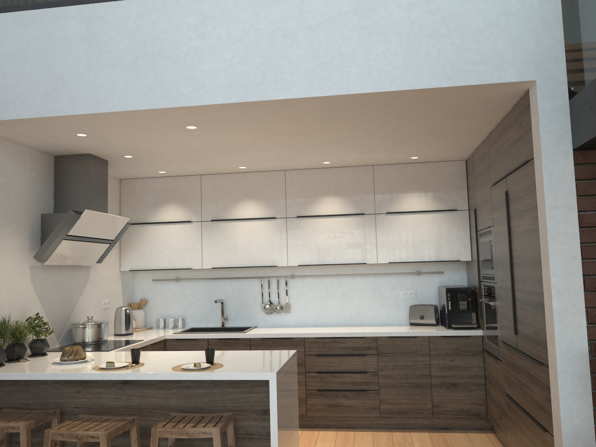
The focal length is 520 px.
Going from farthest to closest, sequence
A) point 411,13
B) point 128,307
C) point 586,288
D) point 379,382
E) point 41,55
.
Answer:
point 128,307 > point 379,382 > point 41,55 > point 411,13 > point 586,288

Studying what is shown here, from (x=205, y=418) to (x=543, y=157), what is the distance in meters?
2.35

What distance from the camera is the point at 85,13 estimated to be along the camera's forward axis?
3213mm

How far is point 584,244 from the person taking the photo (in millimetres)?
2703

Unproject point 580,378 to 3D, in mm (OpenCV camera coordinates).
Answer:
(1445, 793, 2639)

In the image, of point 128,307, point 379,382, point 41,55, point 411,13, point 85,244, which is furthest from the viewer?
point 128,307

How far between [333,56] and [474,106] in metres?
0.97

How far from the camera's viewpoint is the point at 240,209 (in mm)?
5115

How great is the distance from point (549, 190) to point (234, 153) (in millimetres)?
2475

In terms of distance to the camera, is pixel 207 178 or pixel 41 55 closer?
pixel 41 55

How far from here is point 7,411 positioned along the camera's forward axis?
3.18 meters

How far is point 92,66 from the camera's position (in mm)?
3177

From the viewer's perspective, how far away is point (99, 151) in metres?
4.10

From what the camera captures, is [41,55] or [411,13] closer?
[411,13]

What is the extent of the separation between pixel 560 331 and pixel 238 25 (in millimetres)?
2467

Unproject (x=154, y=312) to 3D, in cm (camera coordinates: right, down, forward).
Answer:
(-152, 95, 548)

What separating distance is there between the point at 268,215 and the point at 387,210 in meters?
1.16

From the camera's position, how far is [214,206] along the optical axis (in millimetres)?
5157

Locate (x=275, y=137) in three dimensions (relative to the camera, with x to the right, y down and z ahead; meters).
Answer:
(-0.17, -0.64, 3.83)

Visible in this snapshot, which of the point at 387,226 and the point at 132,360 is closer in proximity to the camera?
the point at 132,360

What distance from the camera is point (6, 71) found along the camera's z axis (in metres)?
3.26

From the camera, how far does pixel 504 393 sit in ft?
12.4

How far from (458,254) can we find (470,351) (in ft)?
2.92
